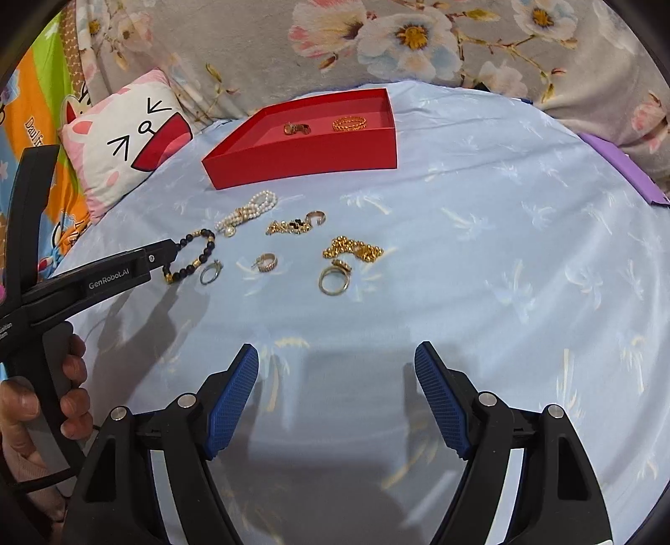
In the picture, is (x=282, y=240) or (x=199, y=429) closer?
(x=199, y=429)

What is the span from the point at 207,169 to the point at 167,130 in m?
0.383

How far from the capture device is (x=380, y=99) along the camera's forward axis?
381 millimetres

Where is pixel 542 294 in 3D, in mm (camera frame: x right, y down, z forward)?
(140, 8, 136)

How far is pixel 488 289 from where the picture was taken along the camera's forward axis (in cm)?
14.8

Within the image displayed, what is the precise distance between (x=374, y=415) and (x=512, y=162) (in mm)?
318

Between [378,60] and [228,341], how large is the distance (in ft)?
1.965

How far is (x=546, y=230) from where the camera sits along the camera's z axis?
0.170m

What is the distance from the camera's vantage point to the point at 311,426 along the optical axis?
0.118 meters

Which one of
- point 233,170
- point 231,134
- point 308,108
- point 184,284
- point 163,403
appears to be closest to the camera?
point 163,403

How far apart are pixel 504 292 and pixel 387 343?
86mm

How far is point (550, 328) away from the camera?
0.393 ft

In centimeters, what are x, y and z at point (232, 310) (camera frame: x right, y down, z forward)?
(-7.5, 2.1, 17.5)

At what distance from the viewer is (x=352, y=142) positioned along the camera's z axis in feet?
0.799

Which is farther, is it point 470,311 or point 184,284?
point 184,284

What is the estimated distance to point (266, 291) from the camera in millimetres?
181

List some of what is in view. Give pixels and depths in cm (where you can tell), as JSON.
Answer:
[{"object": "cat-face cushion", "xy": [126, 138]}, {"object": "red tray", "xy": [302, 164], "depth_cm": 27.1}, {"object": "small gold watch", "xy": [296, 128], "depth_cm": 38.8}, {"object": "pearl strand", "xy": [247, 215]}, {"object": "black bead bracelet", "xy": [197, 256]}, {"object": "gold bangle", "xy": [350, 123]}]

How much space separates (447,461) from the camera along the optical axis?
94mm
